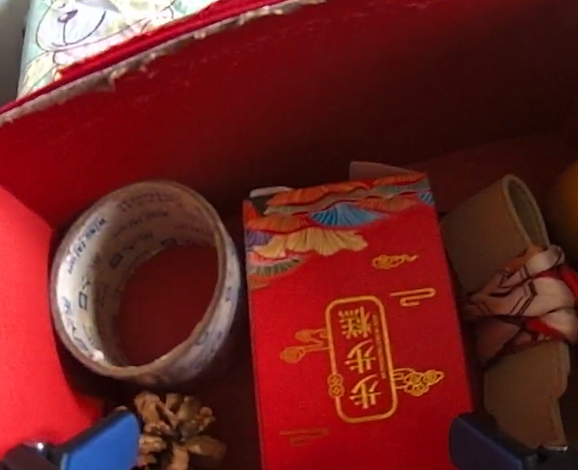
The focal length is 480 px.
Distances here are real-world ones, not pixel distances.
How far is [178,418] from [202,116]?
11.8 cm

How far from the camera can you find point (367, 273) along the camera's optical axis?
0.18 metres

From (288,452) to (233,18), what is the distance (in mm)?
148

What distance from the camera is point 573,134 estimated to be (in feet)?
0.80

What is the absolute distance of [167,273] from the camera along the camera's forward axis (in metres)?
0.24

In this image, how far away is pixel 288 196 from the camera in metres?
0.20

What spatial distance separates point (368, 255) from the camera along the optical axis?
18.7cm

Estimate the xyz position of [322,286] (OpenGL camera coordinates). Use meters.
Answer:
(0.013, -0.020, -0.184)

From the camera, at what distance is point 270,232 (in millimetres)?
197

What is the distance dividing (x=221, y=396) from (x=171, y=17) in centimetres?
28.1

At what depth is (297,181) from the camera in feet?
0.76

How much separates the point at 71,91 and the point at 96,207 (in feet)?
0.23

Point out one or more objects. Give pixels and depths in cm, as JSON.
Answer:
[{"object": "envelope", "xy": [348, 341], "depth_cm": 17.4}, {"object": "cone", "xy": [168, 454], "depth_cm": 16.4}, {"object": "tape", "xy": [149, 283], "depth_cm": 24.2}]

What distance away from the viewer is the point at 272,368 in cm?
17.3

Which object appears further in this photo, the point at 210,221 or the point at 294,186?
the point at 294,186

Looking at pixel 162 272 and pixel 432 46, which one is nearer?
pixel 432 46

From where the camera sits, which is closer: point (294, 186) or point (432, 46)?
point (432, 46)

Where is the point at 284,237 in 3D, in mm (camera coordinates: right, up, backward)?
(-2, -1, -195)
